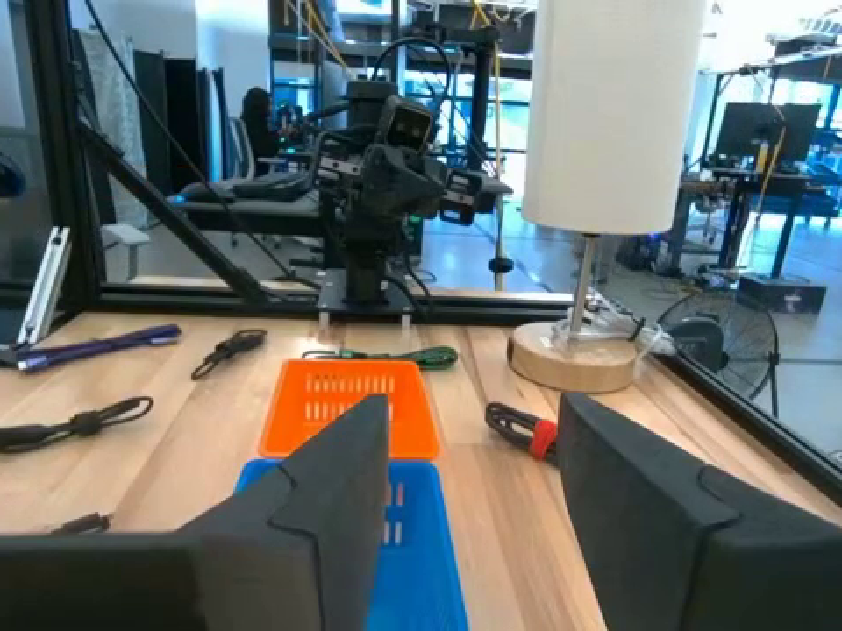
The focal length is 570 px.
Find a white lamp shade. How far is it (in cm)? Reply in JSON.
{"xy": [614, 44], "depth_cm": 49.6}
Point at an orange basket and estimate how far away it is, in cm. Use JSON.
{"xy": [321, 384], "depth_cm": 47.5}
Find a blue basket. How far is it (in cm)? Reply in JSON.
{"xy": [416, 593], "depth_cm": 28.2}
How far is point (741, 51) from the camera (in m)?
4.566
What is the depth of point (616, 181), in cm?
52.7
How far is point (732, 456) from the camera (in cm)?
49.7
